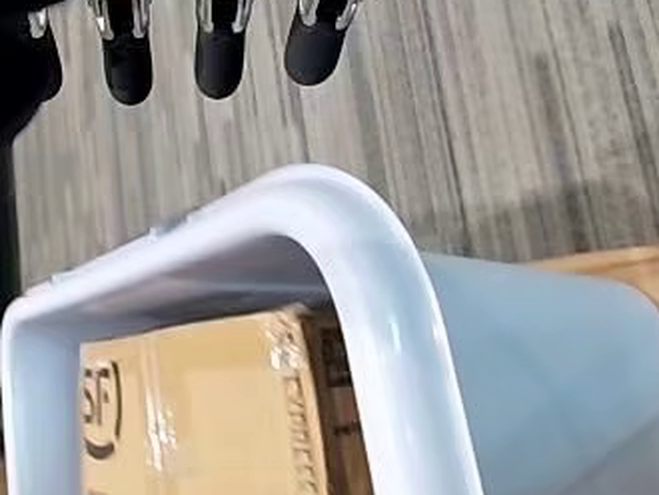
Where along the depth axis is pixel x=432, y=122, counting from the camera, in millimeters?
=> about 677 mm
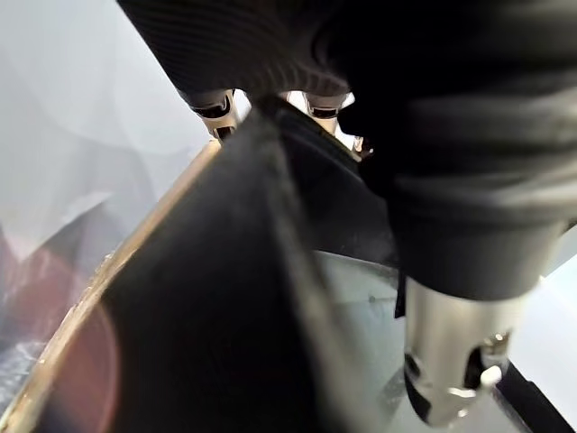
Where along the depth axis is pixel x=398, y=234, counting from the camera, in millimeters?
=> about 66 mm
